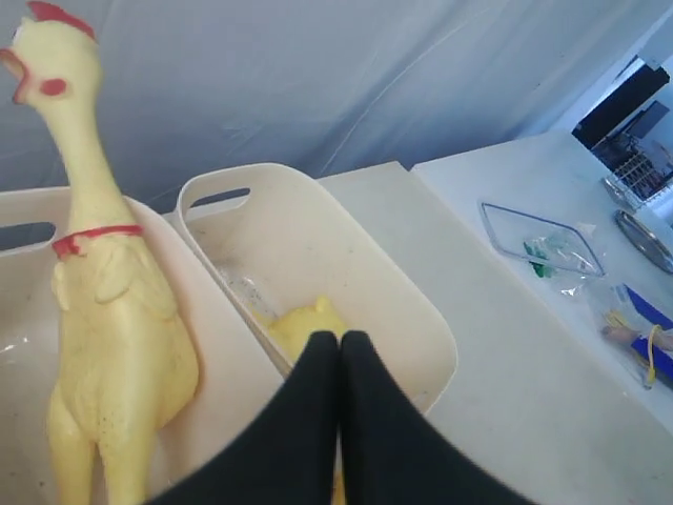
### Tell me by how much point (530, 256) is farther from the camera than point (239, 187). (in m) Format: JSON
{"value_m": 0.526}

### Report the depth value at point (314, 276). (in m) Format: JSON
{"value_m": 0.523}

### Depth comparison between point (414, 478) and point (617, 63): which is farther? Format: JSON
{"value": "point (617, 63)"}

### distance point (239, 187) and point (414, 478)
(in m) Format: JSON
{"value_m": 0.421}

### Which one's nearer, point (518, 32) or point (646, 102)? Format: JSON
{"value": "point (518, 32)"}

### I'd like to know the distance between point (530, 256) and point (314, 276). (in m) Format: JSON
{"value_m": 0.613}

